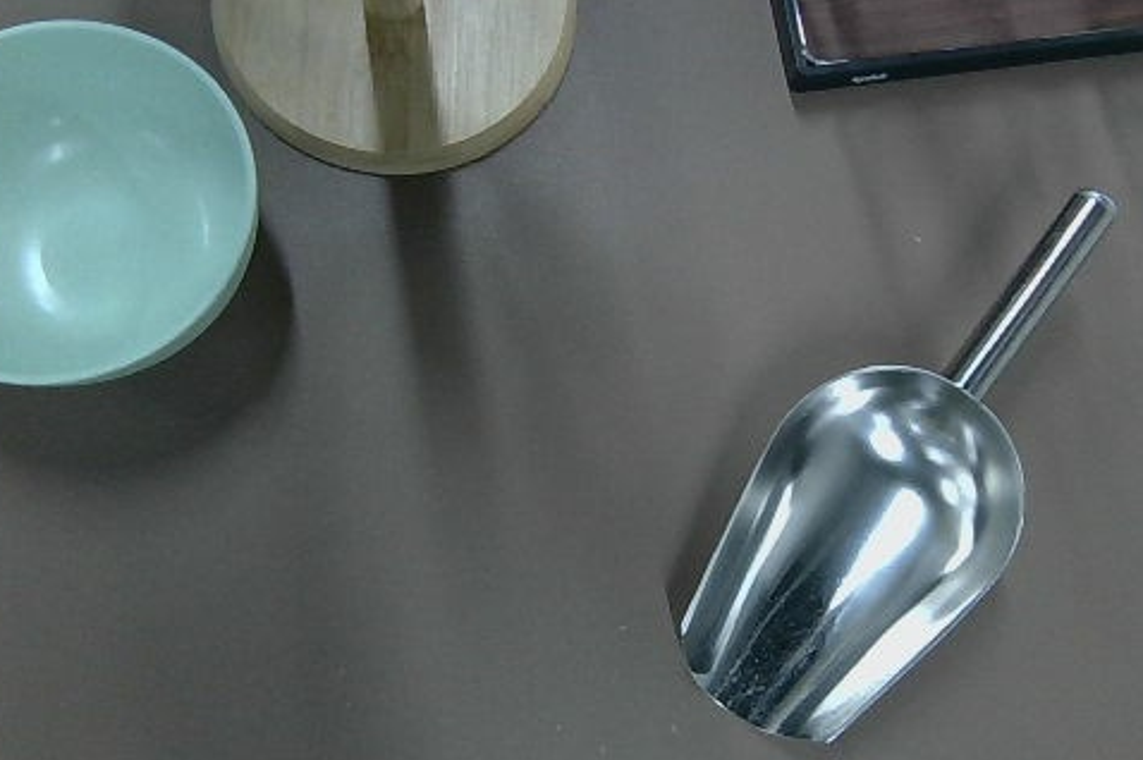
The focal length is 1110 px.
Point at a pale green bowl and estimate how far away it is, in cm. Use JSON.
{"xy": [75, 199], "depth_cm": 42.9}
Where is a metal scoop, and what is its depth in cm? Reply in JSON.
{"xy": [878, 515], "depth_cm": 41.9}
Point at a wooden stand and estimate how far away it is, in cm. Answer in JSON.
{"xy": [395, 1], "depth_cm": 44.2}
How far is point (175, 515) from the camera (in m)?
0.419
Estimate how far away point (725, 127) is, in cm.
47.4
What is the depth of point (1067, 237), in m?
0.418
